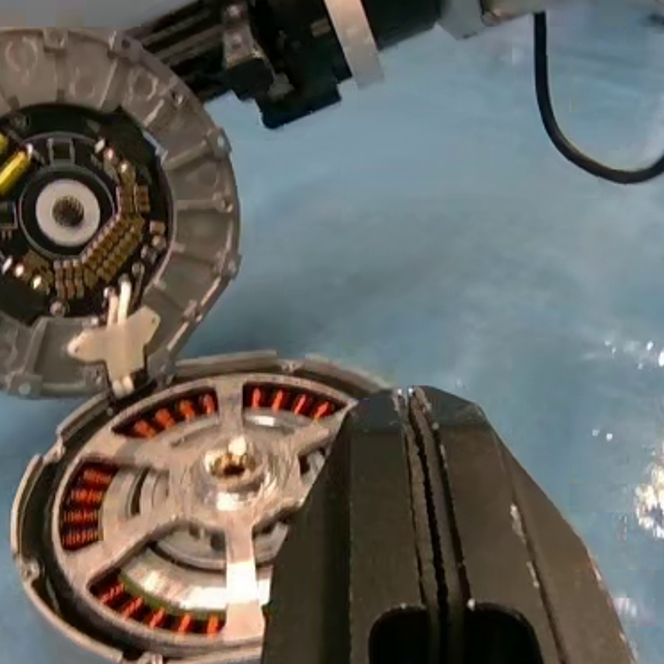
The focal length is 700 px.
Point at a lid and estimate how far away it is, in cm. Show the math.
Pixel: (45, 195)
Opposite edges: (43, 29), (43, 395)
Size in the image = 395 − 29 = 366 px
True size ≈ 8.8 cm
Depth = focal length × true size ÷ size in the image = 700 × 8.8 ÷ 366 = 16.8 cm
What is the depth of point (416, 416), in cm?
8.7
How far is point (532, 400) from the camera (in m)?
0.252
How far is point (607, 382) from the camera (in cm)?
26.2
